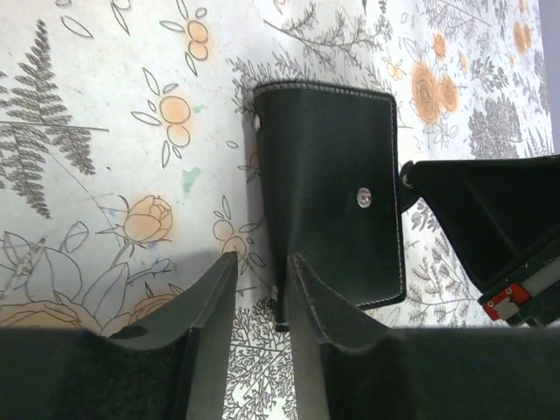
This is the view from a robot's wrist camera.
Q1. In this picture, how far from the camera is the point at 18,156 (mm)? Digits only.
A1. 108

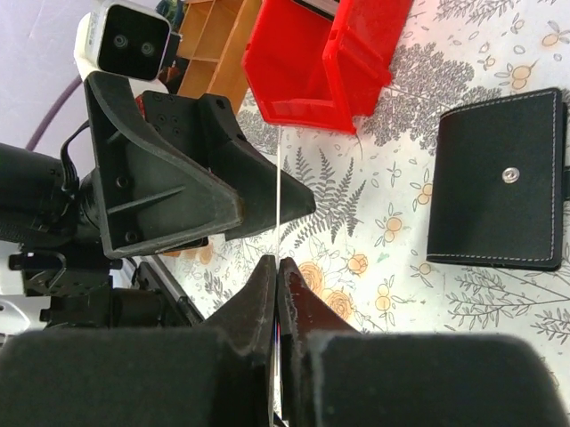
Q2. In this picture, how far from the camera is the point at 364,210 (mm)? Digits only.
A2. 322

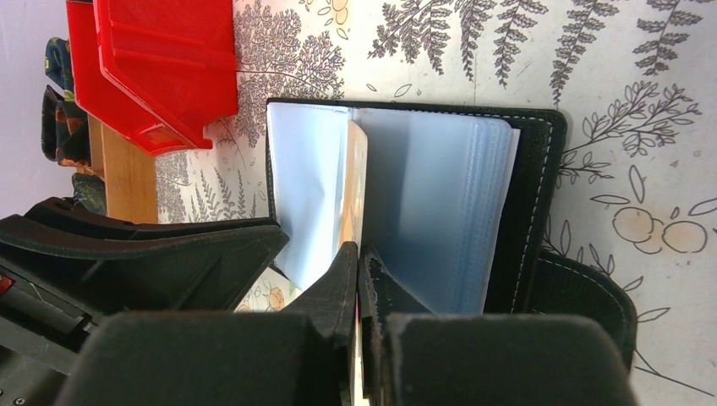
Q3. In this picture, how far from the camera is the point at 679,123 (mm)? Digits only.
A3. 88

